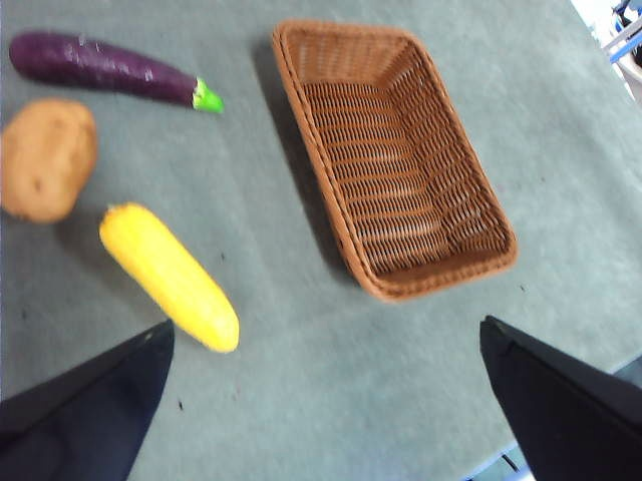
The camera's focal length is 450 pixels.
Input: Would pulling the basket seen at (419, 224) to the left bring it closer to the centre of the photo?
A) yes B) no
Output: A
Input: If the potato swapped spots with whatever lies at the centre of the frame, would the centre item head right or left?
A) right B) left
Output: B
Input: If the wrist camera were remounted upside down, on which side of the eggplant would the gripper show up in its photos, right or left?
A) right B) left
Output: B
